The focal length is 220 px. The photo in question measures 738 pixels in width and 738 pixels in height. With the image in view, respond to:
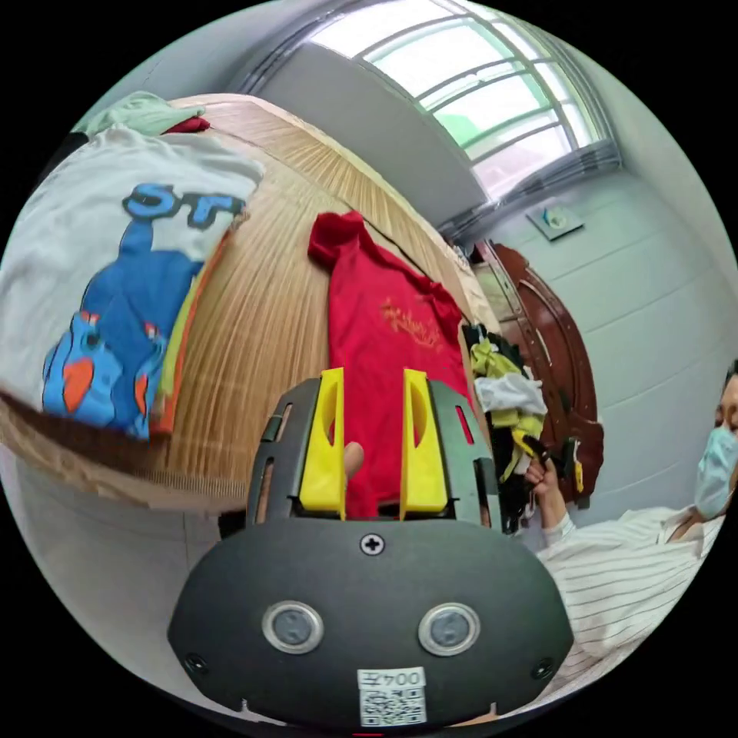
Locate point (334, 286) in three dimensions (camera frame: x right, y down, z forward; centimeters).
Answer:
(-7.2, -17.4, 39.7)

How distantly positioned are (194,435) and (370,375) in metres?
0.312

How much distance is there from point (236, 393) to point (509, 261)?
264.6 cm

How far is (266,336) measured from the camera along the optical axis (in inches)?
11.29

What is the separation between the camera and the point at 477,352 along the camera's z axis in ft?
3.165

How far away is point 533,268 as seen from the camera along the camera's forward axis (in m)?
1.703

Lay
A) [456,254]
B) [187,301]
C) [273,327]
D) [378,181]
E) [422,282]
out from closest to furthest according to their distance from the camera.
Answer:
[187,301]
[273,327]
[422,282]
[378,181]
[456,254]

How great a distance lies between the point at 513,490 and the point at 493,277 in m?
1.879

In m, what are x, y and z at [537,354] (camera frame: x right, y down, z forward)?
(1.256, -0.159, 1.352)

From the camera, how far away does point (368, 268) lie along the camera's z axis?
535 millimetres

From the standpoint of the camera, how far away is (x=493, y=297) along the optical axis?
1.740m

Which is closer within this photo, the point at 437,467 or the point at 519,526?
the point at 437,467

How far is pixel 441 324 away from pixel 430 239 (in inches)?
39.61

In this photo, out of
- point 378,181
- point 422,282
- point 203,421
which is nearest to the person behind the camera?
point 203,421

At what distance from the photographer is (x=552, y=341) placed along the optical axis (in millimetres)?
1403

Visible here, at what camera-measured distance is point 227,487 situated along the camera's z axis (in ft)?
0.610

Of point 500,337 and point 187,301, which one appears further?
point 500,337

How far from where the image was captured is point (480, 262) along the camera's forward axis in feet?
6.467

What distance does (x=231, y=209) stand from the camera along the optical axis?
0.555 ft

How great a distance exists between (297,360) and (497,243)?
2.870 meters

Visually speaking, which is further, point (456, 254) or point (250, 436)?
point (456, 254)

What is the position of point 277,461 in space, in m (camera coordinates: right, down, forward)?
(-0.035, 0.031, 0.071)

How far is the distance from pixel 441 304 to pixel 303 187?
645mm
